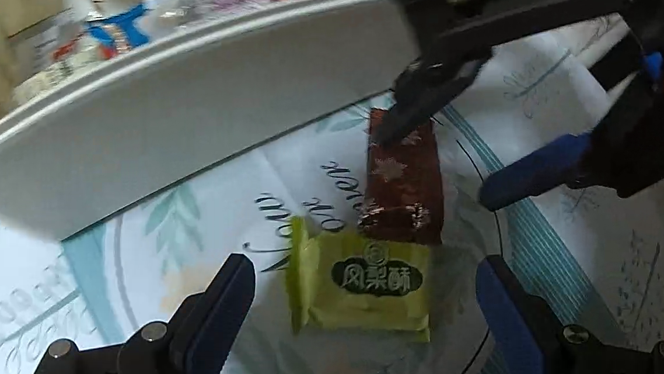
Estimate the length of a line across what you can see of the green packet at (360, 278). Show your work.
Physical size ≈ 6.1 cm
Edge pixels: (286, 273), (427, 284)
Apparent size = √((427 - 286)² + (284 - 273)²) = 141 px
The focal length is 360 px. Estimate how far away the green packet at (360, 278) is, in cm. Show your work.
Depth = focal length × physical size / apparent size = 360 × 6.1 / 141 = 15.6 cm
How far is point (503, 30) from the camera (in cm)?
10.1
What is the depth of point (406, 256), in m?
0.153
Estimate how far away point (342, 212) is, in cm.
16.3
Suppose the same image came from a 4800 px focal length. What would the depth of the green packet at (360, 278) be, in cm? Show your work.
Depth = focal length × physical size / apparent size = 4800 × 6.1 / 141 = 207.7 cm
